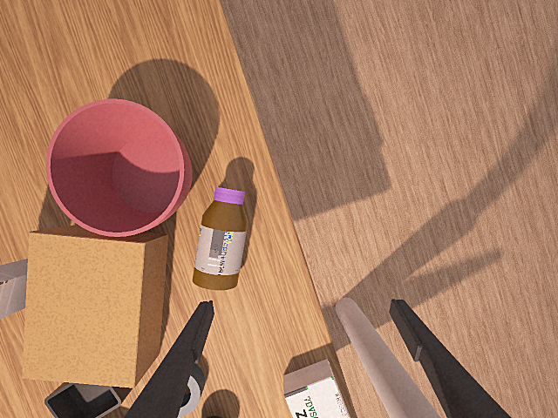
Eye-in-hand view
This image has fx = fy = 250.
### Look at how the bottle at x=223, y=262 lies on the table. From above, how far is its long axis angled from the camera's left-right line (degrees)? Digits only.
80

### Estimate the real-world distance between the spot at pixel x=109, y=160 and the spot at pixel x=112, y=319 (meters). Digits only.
0.160

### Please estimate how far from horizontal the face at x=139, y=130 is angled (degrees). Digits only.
72

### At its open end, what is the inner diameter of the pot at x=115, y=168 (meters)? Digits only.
0.109

